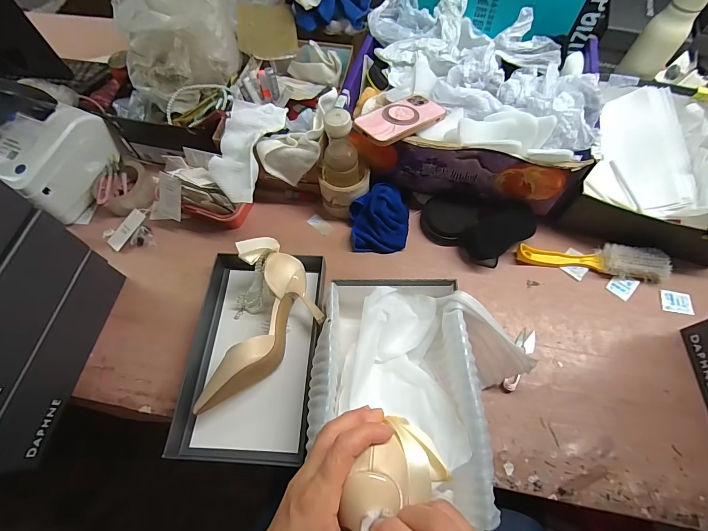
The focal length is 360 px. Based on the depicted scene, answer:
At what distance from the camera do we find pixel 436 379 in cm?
49.9

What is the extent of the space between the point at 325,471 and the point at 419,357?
11.42 inches

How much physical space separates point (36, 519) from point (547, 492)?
4.575 ft

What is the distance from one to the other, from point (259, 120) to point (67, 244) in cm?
34.0

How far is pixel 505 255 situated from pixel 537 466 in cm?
31.5

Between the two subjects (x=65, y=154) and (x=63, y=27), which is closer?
(x=65, y=154)

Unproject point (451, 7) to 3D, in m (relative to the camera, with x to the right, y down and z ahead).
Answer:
(0.170, -0.451, 0.622)

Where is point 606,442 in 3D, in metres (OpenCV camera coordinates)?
(0.339, 0.238, 0.479)

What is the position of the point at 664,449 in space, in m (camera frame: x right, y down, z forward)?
(0.412, 0.245, 0.473)

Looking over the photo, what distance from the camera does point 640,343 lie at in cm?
53.4

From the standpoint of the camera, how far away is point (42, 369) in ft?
1.579

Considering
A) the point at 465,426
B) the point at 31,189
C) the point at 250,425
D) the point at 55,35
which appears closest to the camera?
the point at 465,426

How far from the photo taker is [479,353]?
50.8 cm

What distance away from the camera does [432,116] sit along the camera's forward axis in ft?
1.866

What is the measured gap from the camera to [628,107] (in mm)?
664

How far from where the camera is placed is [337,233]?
64.8 cm

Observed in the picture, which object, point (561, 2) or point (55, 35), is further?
point (55, 35)

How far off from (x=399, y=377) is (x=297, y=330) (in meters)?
0.179

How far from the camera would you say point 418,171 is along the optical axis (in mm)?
616

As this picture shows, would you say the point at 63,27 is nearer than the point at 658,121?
No

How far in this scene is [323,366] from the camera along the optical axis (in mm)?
452

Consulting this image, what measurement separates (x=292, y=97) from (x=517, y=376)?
585 millimetres

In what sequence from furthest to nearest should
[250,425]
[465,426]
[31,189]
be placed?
[31,189] > [250,425] > [465,426]
